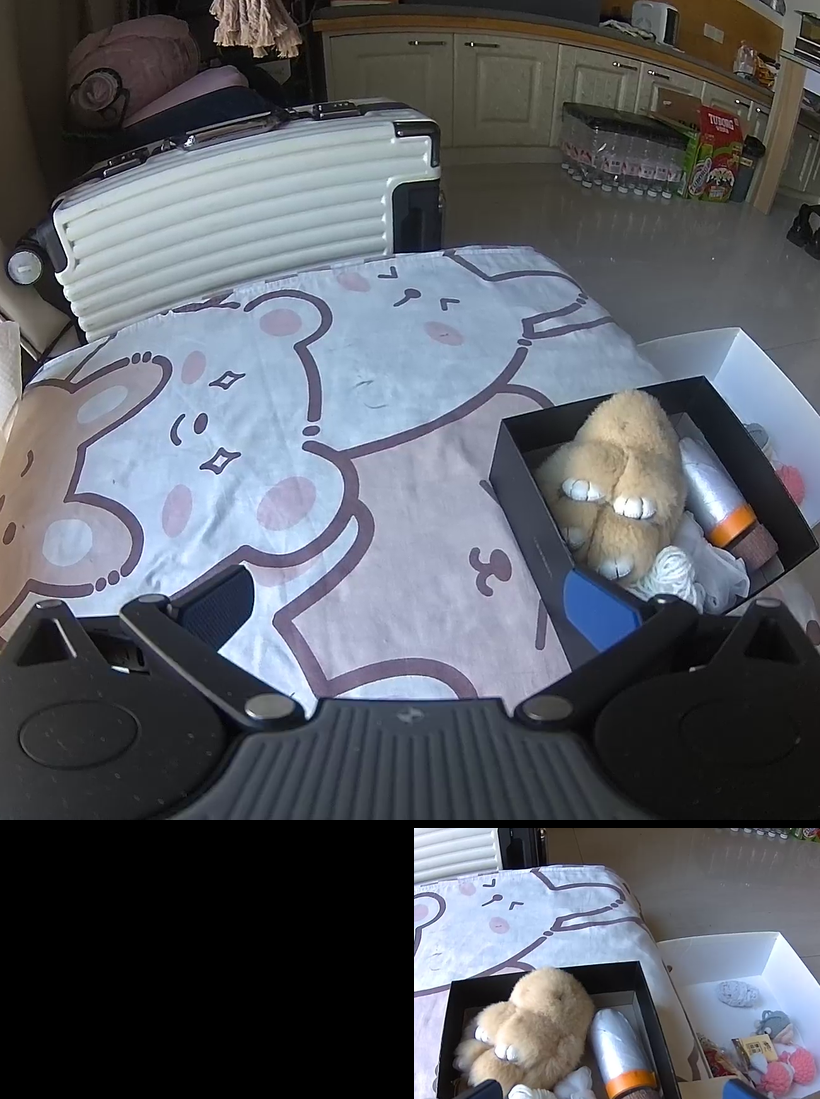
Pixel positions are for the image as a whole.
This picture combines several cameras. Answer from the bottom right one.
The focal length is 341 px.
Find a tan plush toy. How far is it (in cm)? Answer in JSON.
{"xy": [535, 1028], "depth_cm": 28.7}
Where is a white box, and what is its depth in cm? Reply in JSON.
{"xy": [783, 965], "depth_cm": 59.8}
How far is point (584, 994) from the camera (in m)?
0.335
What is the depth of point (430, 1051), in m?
0.345
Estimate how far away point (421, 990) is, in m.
0.403
